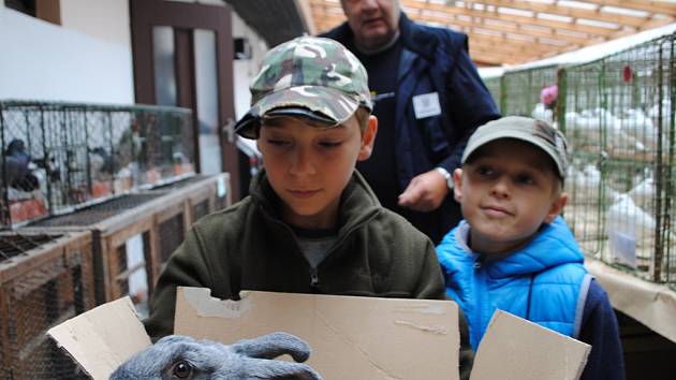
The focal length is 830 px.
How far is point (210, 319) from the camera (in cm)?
112.1
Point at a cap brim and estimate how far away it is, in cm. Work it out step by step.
Location: (299, 107)
Edge pixels: (237, 121), (357, 98)
Size in pixels = sqrt((357 - 237)^2 + (121 - 98)^2) = 122 px
Actual size ≈ 17.3 cm
Depth = focal length * actual size / size in pixels = 830 * 17.3 / 122 = 117.7 cm
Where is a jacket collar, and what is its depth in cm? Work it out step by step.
Location: (533, 252)
Edge pixels: (464, 253), (578, 248)
Size in pixels = sqrt((578 - 464)^2 + (253 - 248)^2) = 114 px
Actual size ≈ 20.3 cm
Depth = focal length * actual size / size in pixels = 830 * 20.3 / 114 = 147.8 cm
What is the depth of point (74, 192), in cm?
218.8
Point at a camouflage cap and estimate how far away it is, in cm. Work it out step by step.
Location: (307, 84)
Edge pixels: (235, 125), (365, 69)
Size in pixels = sqrt((365 - 235)^2 + (125 - 69)^2) = 142 px
Actual size ≈ 20.7 cm
Depth = focal length * actual size / size in pixels = 830 * 20.7 / 142 = 121.0 cm
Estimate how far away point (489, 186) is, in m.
1.496
